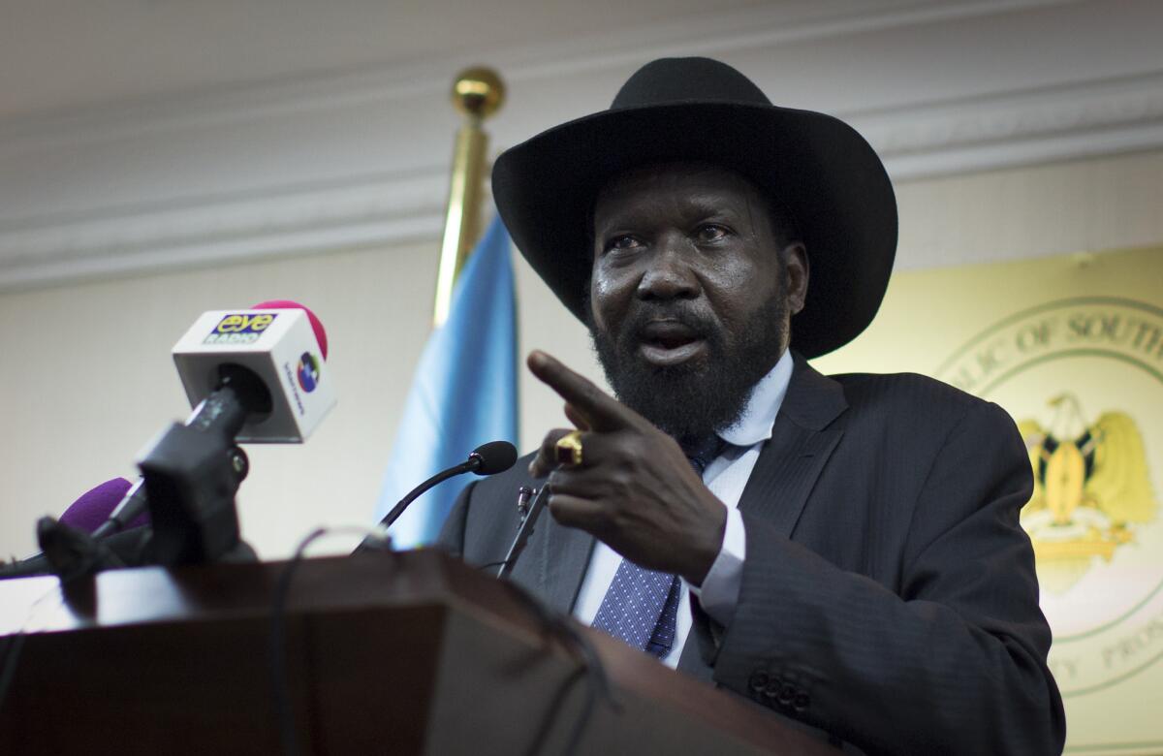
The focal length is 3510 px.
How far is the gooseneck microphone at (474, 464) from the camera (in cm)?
243.7
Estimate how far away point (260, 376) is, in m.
2.24
